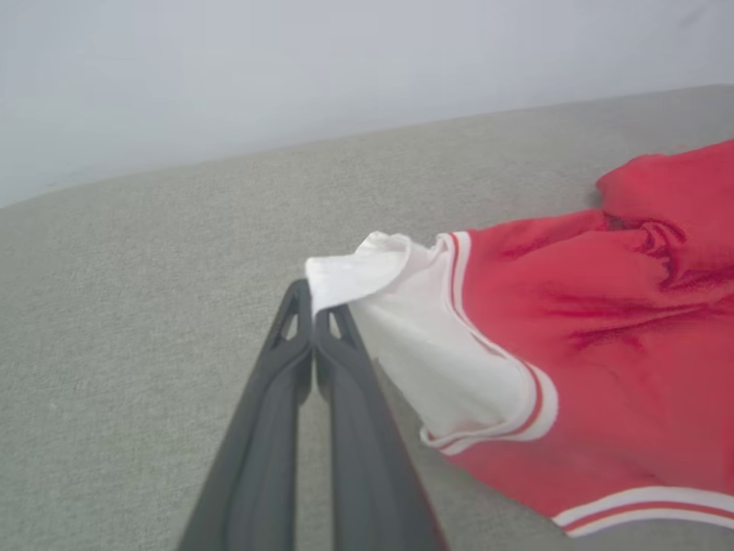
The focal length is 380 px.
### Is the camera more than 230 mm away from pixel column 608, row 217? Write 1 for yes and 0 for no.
1

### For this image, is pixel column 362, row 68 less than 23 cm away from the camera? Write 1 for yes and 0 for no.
0

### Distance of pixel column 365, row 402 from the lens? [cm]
7 cm

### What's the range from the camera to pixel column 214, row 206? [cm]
35 cm

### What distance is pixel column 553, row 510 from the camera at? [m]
0.21 m

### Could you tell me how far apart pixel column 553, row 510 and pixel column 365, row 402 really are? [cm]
20 cm

